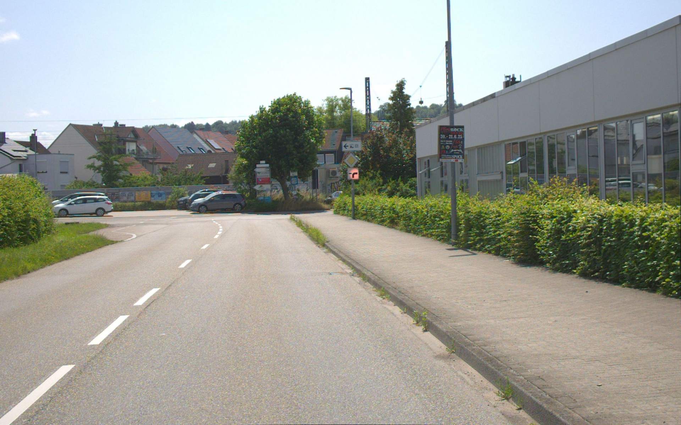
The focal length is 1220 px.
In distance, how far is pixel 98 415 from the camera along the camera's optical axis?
27.6 ft

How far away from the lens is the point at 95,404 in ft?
28.7

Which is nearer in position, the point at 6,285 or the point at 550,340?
the point at 550,340

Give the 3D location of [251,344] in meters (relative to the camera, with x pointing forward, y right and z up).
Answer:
(12.16, -0.87, -1.35)

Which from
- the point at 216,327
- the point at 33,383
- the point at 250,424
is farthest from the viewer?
the point at 216,327

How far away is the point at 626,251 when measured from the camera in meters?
16.2

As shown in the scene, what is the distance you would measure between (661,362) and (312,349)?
3.74m

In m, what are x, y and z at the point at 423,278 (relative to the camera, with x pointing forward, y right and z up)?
(19.36, 1.36, -1.11)

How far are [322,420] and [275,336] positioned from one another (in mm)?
4694

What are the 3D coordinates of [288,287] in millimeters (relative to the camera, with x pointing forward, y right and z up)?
(19609, -808, -1280)

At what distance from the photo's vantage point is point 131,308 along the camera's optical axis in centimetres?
1633

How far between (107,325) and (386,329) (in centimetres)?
329

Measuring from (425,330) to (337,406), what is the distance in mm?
4636

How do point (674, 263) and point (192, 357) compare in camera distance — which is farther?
point (674, 263)

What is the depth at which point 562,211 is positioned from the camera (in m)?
19.5

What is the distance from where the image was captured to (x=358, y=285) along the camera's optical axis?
20.1m

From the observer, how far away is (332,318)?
14705 mm

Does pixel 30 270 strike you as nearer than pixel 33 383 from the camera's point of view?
No

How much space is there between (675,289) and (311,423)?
7.57 meters

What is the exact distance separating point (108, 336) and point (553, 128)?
20.8m

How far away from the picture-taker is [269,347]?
38.9 ft

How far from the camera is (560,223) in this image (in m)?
19.2

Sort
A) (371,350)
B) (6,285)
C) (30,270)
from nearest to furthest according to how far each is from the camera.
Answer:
(371,350) < (6,285) < (30,270)
